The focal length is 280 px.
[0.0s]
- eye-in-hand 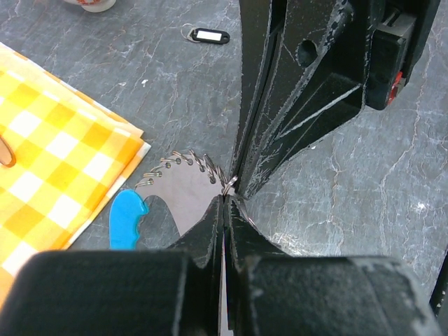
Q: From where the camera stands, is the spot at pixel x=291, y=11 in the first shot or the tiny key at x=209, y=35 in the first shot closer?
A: The spot at pixel x=291, y=11 in the first shot is the nearer one.
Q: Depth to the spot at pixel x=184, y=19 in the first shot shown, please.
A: Its depth is about 358 mm.
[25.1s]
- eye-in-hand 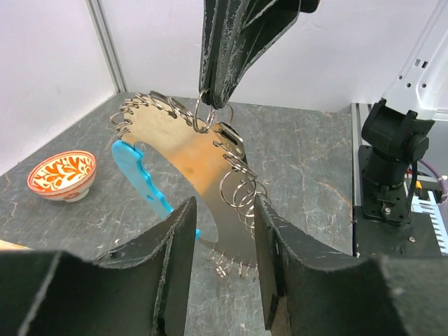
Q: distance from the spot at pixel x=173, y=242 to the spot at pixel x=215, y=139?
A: I'd say 77 mm.
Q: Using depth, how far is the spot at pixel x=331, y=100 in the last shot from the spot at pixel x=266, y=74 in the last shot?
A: 192 mm
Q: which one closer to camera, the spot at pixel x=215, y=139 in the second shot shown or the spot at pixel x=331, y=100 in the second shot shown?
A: The spot at pixel x=215, y=139 in the second shot shown, by the look of it.
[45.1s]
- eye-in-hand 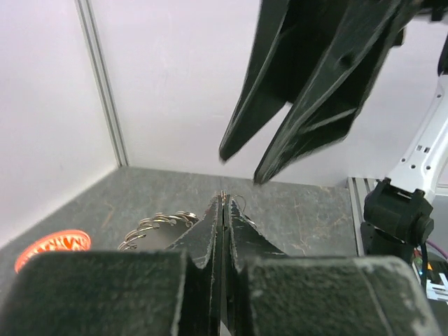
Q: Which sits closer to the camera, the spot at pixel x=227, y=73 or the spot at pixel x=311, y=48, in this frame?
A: Pretty sure it's the spot at pixel x=311, y=48.
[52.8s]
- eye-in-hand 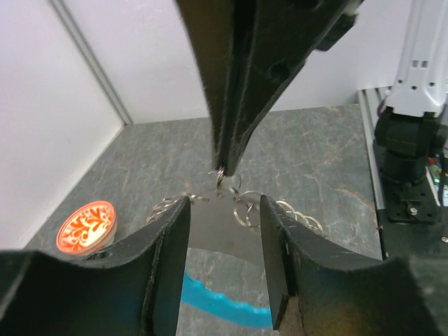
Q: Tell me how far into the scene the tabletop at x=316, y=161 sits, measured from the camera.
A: Approximately 559 mm.
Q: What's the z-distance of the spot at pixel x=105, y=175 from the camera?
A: Estimated at 720 mm.
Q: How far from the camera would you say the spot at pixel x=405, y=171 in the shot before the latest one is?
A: 405 mm or so.
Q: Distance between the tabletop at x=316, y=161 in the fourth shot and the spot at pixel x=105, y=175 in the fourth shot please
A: The distance is about 529 mm.
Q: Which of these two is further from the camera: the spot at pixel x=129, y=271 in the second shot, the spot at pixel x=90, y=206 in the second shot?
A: It would be the spot at pixel x=90, y=206 in the second shot.
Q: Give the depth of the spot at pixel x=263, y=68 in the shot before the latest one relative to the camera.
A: That's 166 mm.
